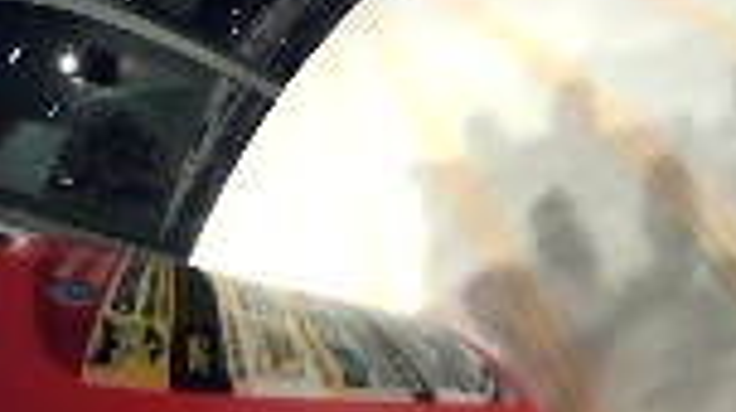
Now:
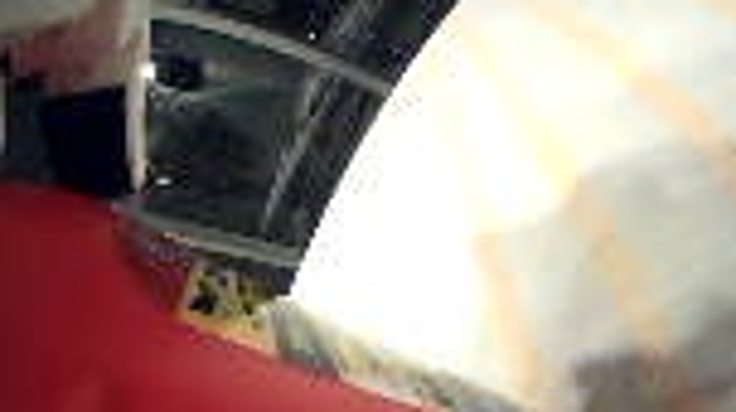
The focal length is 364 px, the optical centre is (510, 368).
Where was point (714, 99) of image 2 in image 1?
[469, 129]
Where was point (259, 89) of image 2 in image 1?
[173, 87]
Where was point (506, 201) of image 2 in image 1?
[320, 225]
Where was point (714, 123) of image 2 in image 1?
[462, 152]
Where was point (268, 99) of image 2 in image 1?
[182, 98]
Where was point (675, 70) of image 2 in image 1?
[451, 103]
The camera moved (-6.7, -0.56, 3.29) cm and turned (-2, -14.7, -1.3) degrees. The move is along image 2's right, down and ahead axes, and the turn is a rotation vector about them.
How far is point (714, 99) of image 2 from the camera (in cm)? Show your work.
Same point in image 1: (469, 129)
Lens distortion: too large to triangulate
Depth ≈ 12.4 cm
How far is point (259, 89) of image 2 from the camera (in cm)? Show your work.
Same point in image 1: (173, 87)
Lens distortion: too large to triangulate
Depth ≈ 263.4 cm
